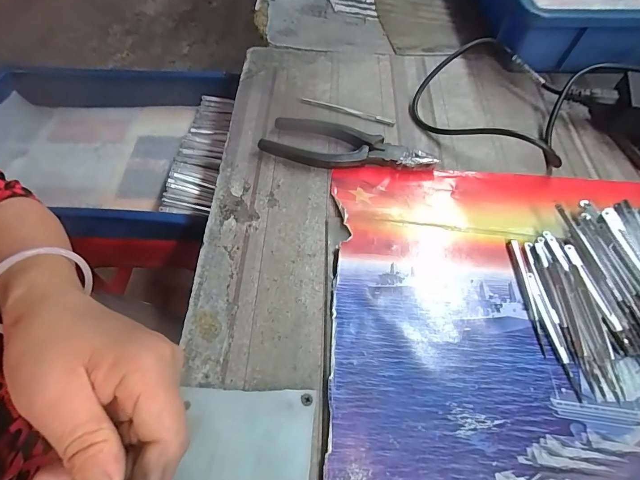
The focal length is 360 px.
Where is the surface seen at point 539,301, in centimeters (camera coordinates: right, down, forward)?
(17.1, 4.7, 28.7)

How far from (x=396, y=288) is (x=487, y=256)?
0.283ft

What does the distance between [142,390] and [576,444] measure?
10.49 inches

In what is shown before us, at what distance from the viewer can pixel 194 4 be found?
58.35 inches

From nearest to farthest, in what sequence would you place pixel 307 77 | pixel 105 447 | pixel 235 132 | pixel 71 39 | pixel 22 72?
pixel 105 447
pixel 235 132
pixel 307 77
pixel 22 72
pixel 71 39

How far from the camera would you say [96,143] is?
21.91 inches

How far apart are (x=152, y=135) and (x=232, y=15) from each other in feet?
3.63

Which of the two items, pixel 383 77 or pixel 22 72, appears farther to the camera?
pixel 22 72

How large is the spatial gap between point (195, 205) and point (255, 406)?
0.28 metres

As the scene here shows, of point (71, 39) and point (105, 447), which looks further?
point (71, 39)

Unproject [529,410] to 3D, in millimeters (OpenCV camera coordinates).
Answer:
(141, 115, 252)

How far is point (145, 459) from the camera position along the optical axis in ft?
0.52

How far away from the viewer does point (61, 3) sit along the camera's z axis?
1523 millimetres

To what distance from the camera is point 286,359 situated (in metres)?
0.26

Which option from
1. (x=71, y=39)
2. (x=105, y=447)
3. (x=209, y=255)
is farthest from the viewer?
(x=71, y=39)

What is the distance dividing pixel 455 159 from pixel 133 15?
5.429 ft

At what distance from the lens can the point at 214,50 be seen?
1.34m

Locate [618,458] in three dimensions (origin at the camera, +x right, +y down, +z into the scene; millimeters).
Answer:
(190, 138, 240)

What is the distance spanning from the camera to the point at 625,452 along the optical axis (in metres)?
0.24

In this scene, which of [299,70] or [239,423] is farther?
[299,70]

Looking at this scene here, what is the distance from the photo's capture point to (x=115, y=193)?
1.691ft

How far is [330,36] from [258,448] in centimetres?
45.2

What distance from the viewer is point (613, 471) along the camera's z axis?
236 millimetres
